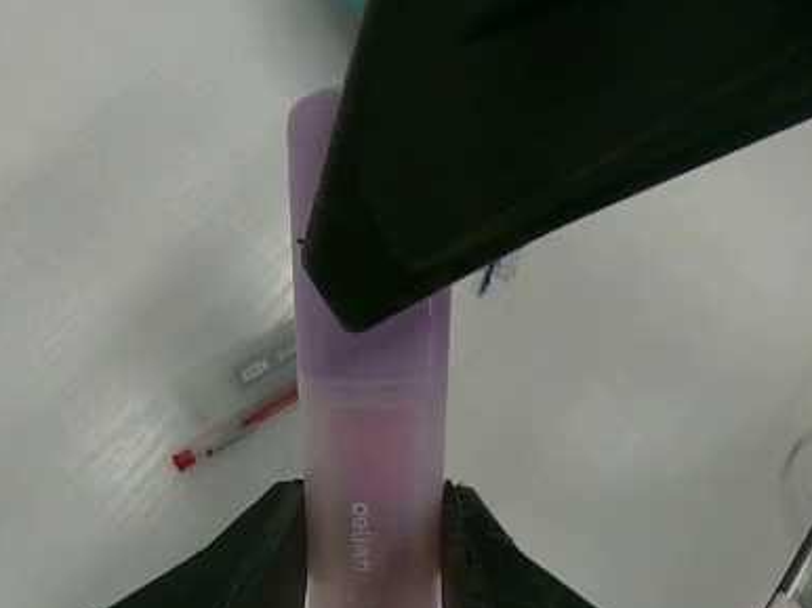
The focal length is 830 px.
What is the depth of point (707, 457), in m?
0.434
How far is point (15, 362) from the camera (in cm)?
33.7
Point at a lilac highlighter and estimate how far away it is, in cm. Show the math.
Location: (367, 388)
Edges: (303, 416), (444, 409)
Size in pixels = √((444 − 303)² + (416 − 409)²) = 141 px
True size ≈ 2.2 cm
Depth = focal length × true size / size in pixels = 830 × 2.2 / 141 = 13.0 cm
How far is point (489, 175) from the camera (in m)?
0.095
